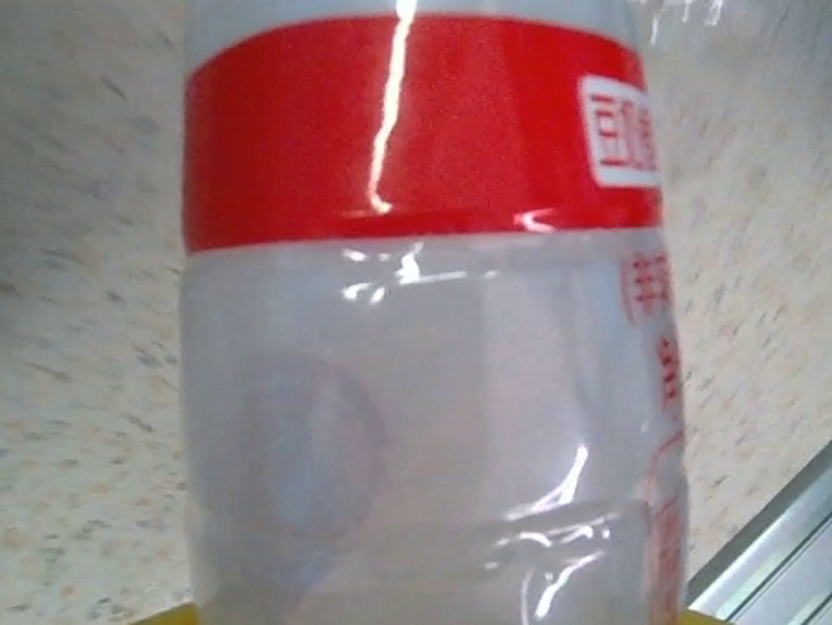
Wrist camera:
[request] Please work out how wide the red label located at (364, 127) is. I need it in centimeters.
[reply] About 1.6cm
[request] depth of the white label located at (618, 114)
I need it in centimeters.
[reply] About 6.1cm
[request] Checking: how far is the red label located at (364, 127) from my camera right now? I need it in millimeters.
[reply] About 54mm
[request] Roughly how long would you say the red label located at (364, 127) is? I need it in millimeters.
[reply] About 41mm
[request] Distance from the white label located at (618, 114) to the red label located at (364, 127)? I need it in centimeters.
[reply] About 2.2cm
